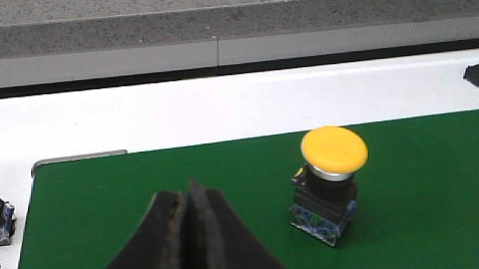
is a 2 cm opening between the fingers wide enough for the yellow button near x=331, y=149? no
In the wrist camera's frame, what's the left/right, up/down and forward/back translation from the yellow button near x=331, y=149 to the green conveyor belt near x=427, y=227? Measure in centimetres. right: 7.5, down: 5.6 and forward: 3.3
